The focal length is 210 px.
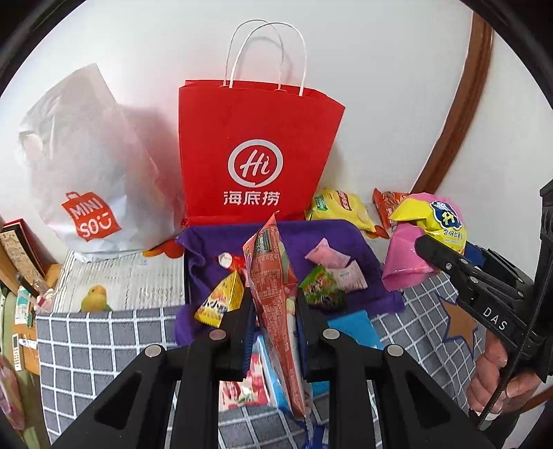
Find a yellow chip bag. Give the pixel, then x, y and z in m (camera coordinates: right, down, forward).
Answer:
(339, 207), at (0.150, -0.076, 0.459)

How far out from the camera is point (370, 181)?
534 mm

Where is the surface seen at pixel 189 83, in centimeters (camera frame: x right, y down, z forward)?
(-13.4, -25.4, 25.5)

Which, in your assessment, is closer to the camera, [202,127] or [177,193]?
[202,127]

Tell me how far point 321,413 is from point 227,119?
40.6cm

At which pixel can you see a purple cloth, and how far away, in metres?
(349,241), 0.414 metres

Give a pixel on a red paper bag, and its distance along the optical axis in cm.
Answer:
(255,152), 29.1 cm

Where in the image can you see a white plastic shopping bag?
(80,165)

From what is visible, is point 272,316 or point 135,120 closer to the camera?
point 272,316

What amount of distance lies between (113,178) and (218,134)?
155mm

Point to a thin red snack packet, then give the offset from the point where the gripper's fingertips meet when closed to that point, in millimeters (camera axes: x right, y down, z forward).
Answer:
[276,296], offset (2, -8, -33)

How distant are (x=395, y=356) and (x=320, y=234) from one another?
380 millimetres

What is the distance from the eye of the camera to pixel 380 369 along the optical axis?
2.28 inches

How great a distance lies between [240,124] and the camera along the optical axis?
252 millimetres

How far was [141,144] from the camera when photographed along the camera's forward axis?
0.862 ft

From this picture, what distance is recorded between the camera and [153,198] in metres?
0.296

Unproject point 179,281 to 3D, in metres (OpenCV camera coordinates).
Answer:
(-0.150, 0.066, 0.317)

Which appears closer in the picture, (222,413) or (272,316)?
(272,316)

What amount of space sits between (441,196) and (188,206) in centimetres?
72.0

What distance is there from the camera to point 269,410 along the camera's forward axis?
0.201 metres

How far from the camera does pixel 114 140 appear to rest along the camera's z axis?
192 millimetres

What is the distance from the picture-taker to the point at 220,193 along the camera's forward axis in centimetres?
33.4
